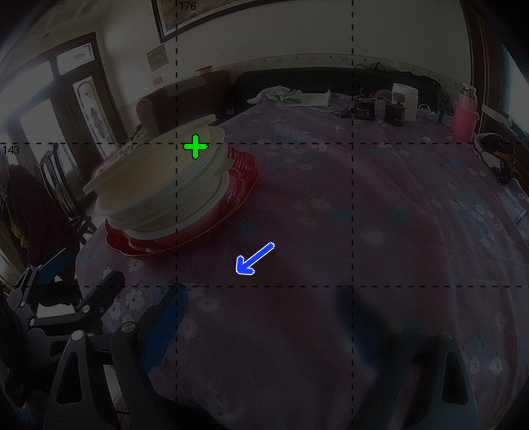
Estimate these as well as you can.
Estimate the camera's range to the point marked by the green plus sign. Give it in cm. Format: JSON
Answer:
{"estimate_cm": 14.0}
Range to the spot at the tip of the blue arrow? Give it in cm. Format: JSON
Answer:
{"estimate_cm": 17.9}
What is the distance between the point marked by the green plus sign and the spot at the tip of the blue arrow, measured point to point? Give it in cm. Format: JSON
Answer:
{"estimate_cm": 11.2}
